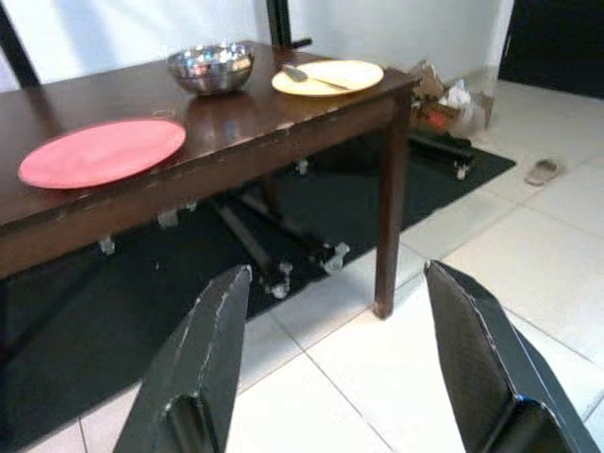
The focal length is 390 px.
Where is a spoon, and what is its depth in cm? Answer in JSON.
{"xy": [296, 75], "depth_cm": 71.7}
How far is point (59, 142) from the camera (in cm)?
54.2
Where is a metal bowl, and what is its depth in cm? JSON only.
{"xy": [206, 70], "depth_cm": 66.0}
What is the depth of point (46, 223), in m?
0.426
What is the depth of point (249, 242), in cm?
114.0
